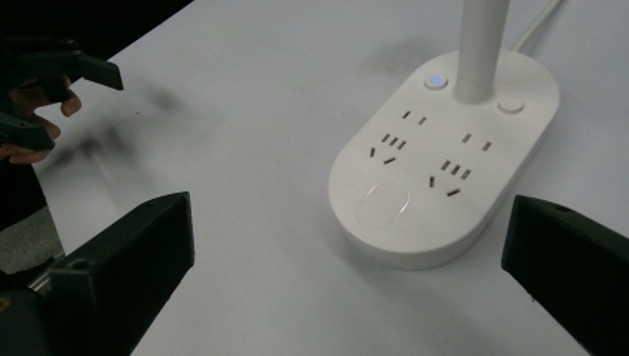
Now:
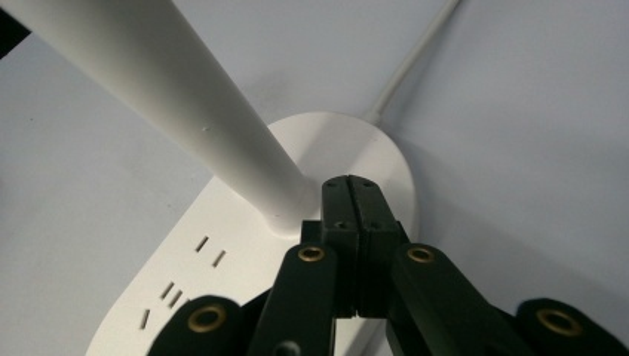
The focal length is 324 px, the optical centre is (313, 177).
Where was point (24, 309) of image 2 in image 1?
[230, 176]
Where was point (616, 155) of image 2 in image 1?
out of view
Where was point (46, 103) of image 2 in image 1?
[209, 55]
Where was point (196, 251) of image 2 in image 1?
[403, 118]
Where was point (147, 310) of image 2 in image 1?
[373, 148]
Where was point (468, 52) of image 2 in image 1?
[572, 26]
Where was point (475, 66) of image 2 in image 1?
[578, 34]
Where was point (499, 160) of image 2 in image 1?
[602, 85]
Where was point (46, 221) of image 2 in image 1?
[233, 126]
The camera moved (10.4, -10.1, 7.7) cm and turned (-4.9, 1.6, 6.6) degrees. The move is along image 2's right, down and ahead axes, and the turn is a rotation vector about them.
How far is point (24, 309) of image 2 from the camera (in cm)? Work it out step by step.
Same point in image 1: (230, 176)
Lens distortion: small
Corrected for the turn = (230, 176) rotated by (4.9, -1.6, -6.6) degrees = (219, 158)
Shift in x = 219 - 24 = 195 px
Pixels from centre = 219 - 313 = -94 px
Depth = (focal length * move right - pixels from centre * move ahead) / shift = (324 * 10.4 - (-94) * 7.7) / 195 = (3369.6 - (-723.8)) / 195 = 4093.4 / 195 = 21.0 cm
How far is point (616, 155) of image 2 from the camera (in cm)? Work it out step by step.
Same point in image 1: out of view, so can't triangulate
Depth ≈ 13.7 cm
